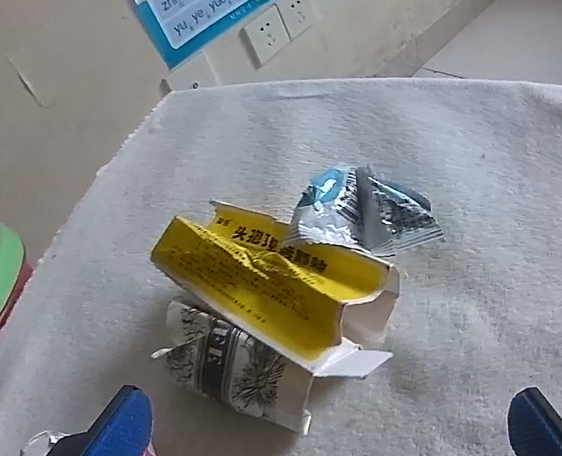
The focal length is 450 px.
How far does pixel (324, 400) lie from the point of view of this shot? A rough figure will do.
roughly 20 centimetres
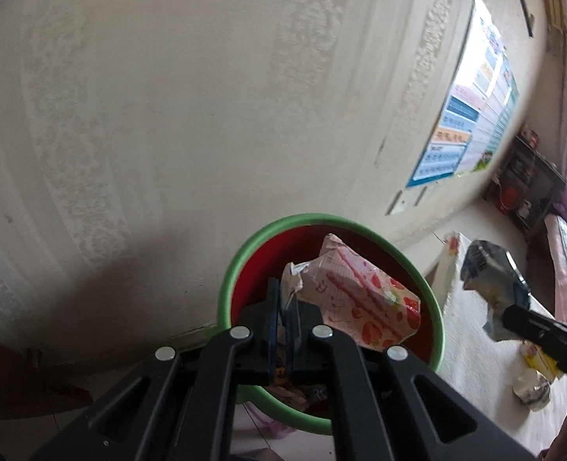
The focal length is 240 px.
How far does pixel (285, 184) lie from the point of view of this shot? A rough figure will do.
roughly 36 centimetres
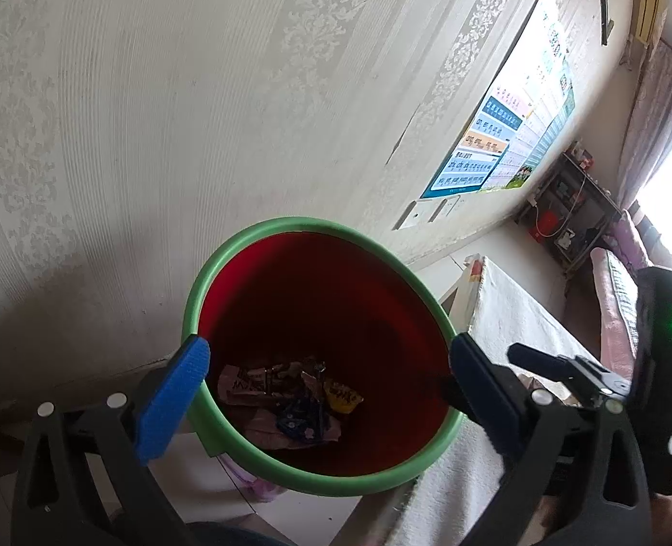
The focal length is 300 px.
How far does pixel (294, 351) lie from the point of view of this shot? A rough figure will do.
roughly 40 centimetres
